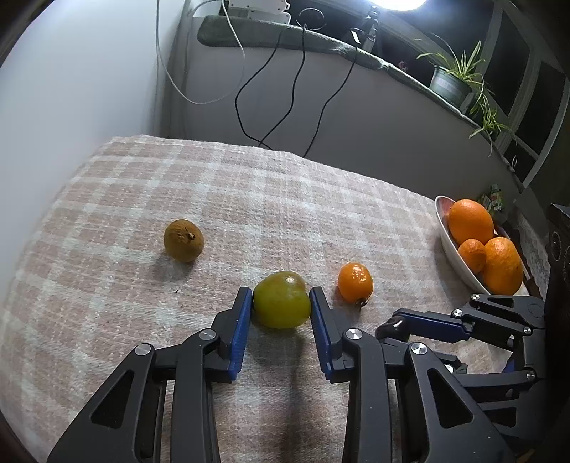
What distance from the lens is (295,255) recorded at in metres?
0.160

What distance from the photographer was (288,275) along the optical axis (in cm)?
11.8

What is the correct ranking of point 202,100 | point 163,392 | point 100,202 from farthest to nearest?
point 202,100
point 100,202
point 163,392

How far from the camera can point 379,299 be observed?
0.499 ft

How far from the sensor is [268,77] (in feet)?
1.250

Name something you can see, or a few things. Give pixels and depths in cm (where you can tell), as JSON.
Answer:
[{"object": "brown round fruit", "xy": [183, 241], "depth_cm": 12.1}, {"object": "pink checked cloth", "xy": [248, 199], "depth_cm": 18.7}, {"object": "small orange fruit", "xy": [354, 282], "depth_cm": 13.4}, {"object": "yellow-green fruit", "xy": [282, 305], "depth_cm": 10.6}, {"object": "black box", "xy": [559, 243]}, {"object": "white plate", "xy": [460, 260], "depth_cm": 16.5}]

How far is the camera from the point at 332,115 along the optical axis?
1.528 ft

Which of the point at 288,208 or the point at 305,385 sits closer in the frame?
the point at 305,385

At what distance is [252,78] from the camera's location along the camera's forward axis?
38.0 centimetres

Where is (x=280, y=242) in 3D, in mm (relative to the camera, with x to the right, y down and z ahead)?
(0, 4, 165)

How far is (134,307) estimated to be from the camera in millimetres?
102

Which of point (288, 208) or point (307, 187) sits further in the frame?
point (307, 187)

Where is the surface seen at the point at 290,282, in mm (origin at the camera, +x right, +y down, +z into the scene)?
(5, 24, 113)

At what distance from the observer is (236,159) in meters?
0.223

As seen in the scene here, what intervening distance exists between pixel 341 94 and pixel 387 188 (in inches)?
11.81

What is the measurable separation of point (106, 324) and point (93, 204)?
111 mm

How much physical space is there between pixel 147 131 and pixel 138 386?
46.3 centimetres
